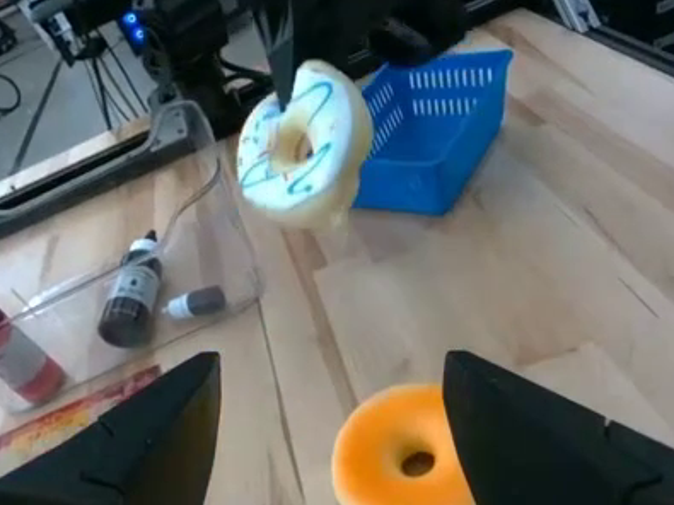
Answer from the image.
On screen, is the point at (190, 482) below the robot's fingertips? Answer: Yes.
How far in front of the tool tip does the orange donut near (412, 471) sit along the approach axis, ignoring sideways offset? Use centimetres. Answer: Around 11.7 centimetres forward.
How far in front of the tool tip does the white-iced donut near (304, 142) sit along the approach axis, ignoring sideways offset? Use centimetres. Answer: Around 19.4 centimetres forward.
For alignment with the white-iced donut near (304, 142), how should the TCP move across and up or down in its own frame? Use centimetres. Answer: It's 0.1 centimetres to the left and 2.2 centimetres up in the gripper's frame.
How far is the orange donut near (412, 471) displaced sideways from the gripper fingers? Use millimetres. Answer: 50 millimetres to the right, roughly.
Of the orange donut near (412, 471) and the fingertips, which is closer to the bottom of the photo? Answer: The orange donut near (412, 471) is closer to the bottom edge than the fingertips.
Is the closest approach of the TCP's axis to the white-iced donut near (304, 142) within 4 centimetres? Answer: Yes
